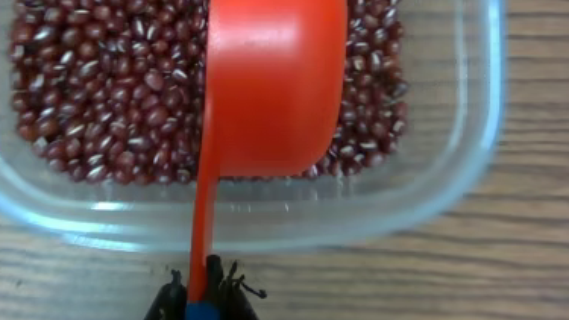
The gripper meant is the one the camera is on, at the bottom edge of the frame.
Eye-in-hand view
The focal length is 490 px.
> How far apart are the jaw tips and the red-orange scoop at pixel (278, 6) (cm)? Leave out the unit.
6.1
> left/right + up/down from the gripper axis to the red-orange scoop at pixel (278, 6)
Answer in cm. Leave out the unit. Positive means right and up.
1.2, 5.3
